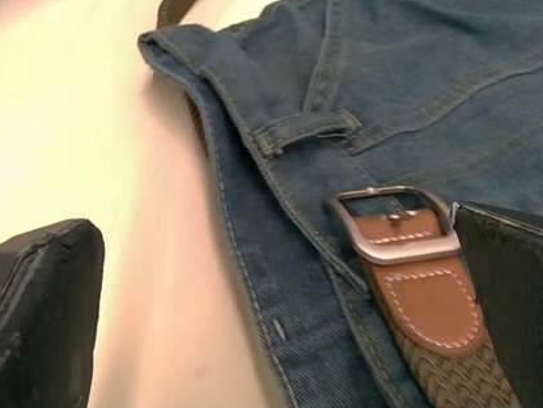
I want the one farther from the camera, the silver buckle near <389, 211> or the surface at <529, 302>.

the silver buckle near <389, 211>

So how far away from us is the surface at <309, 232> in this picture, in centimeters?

18.5 cm

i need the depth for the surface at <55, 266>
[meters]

0.071 m

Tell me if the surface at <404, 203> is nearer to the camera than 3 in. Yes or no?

no

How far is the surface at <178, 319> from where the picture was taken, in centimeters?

18.5 cm

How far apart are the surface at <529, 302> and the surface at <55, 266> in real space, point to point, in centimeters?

7.0 cm

